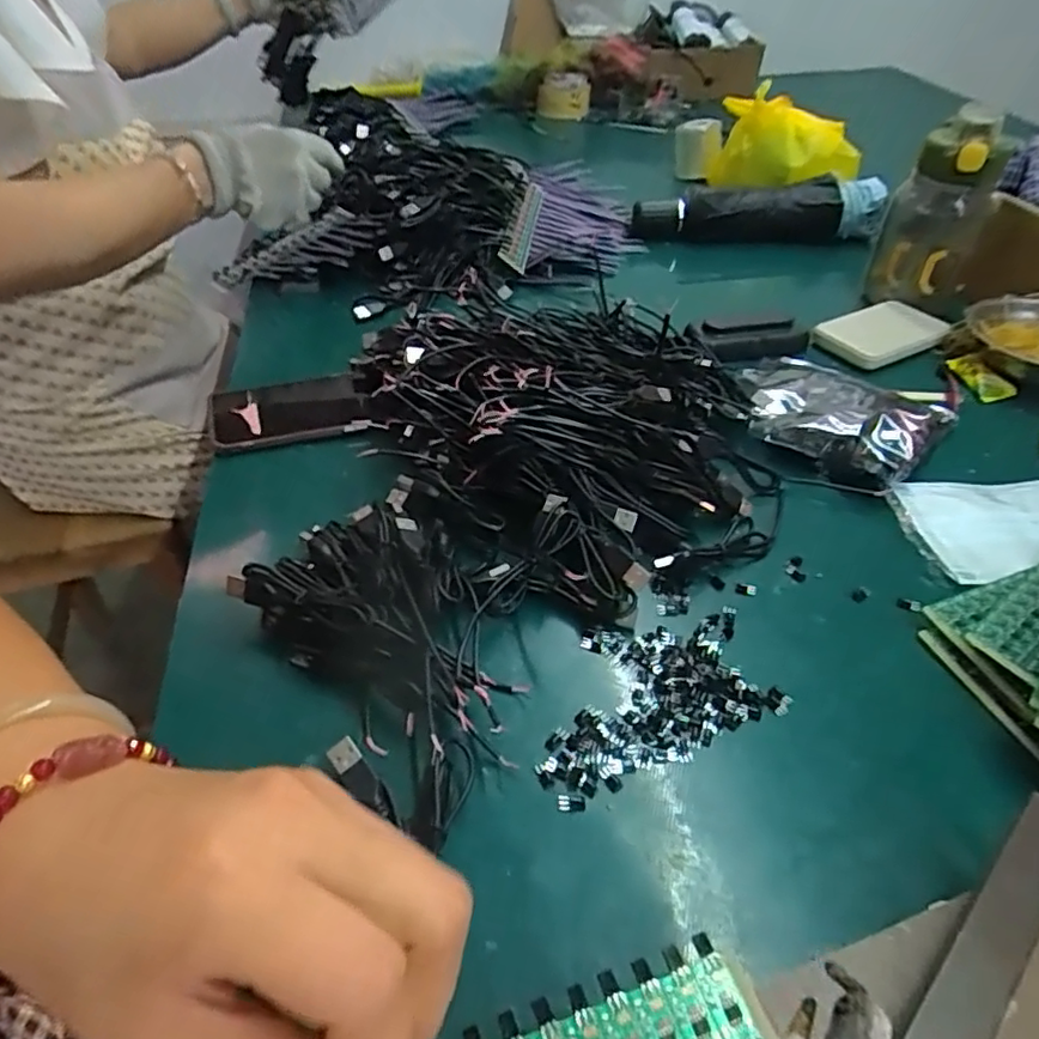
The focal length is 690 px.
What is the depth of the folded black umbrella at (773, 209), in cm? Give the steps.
Edges: (629, 225), (884, 211)
True span ~ 28.9 cm
Span in pixels = sqrt((884 - 629)**2 + (225 - 211)**2) = 255 px
Distance from the camera = focal length * true span / span in pixels = 690 * 28.9 / 255 = 78.2 cm
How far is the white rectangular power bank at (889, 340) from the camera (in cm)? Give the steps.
Edges: (811, 339), (950, 326)
True span ~ 12.5 cm
Span in pixels = sqrt((950 - 811)**2 + (339 - 326)**2) = 140 px
Distance from the camera = focal length * true span / span in pixels = 690 * 12.5 / 140 = 61.6 cm
